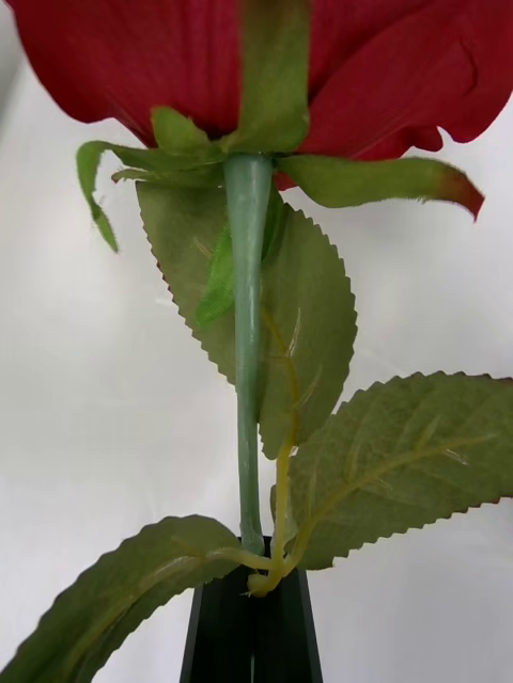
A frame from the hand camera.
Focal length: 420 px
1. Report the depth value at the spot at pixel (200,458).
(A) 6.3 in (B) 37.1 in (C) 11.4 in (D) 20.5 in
(A)
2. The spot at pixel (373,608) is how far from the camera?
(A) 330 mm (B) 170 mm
(B)
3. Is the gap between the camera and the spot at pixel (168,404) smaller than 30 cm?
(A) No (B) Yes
(B)
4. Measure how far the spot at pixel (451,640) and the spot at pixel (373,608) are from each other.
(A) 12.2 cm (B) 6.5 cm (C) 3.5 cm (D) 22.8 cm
(C)
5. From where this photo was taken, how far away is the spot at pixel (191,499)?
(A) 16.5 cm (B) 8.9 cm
(A)
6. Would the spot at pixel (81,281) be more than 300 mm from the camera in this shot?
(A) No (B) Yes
(A)
